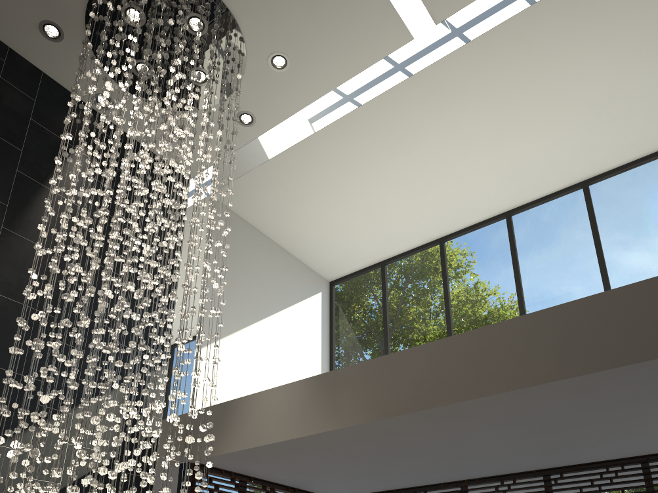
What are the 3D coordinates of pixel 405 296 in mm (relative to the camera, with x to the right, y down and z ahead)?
(990, 641, 7359)

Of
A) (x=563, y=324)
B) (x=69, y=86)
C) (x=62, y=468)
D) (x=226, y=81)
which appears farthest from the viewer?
(x=69, y=86)

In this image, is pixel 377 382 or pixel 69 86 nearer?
pixel 377 382

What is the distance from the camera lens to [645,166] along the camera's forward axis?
20.6 ft

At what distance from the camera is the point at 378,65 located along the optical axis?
17.9ft

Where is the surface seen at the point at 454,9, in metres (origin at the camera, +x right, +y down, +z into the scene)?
(1.00, -1.82, 5.06)

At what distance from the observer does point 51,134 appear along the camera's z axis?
5305 millimetres

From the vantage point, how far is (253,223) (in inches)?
284

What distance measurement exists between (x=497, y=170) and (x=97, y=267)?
14.8 feet

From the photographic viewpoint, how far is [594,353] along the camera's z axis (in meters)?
3.29

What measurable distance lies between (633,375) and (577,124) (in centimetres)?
339

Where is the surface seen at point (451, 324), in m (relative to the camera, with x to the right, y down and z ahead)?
(1.46, 0.91, 6.72)

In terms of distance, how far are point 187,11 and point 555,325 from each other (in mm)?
3621

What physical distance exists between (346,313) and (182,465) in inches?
138

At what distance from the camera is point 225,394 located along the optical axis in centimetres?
574

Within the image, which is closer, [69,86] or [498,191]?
[69,86]

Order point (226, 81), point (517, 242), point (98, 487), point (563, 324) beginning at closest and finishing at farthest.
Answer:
point (98, 487)
point (563, 324)
point (226, 81)
point (517, 242)

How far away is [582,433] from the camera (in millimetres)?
4209

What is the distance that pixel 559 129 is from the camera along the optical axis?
238 inches

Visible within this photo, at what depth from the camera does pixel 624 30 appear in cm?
520

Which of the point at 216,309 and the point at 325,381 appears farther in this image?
the point at 325,381

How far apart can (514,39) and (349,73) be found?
1.41 metres

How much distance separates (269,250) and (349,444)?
11.2 feet
